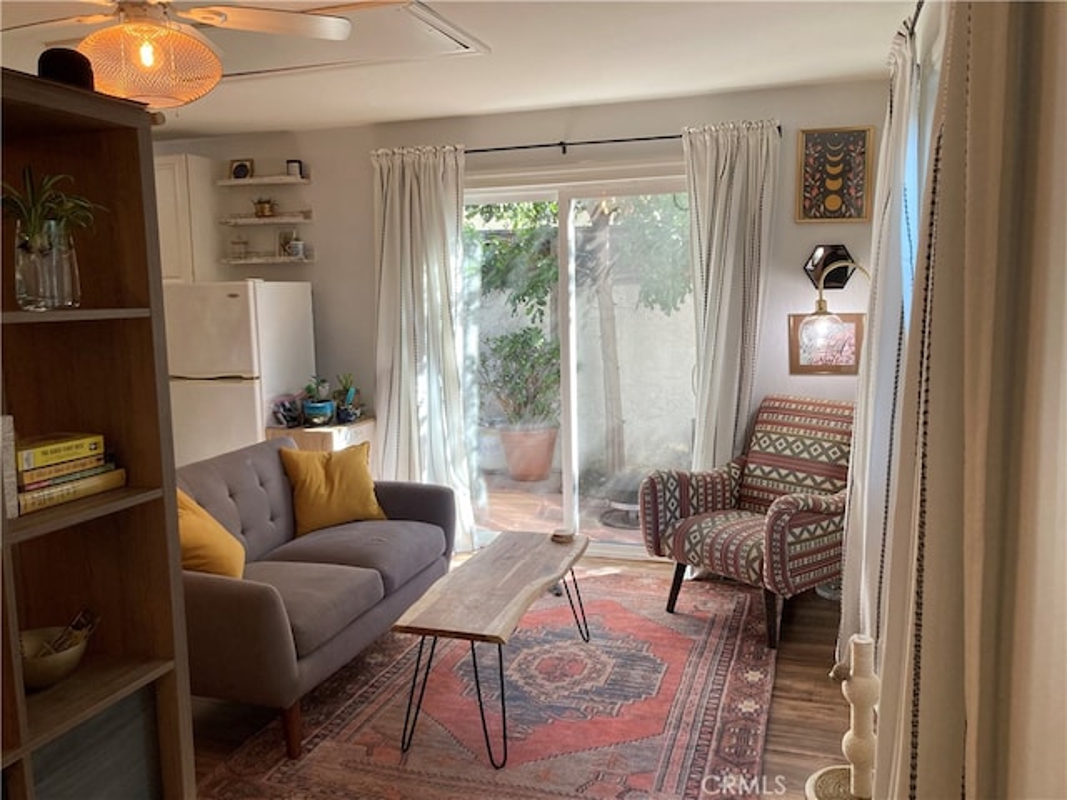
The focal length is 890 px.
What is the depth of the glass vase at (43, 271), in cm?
163.3
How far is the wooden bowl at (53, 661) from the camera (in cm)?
173.1
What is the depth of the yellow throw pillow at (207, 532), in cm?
300.0
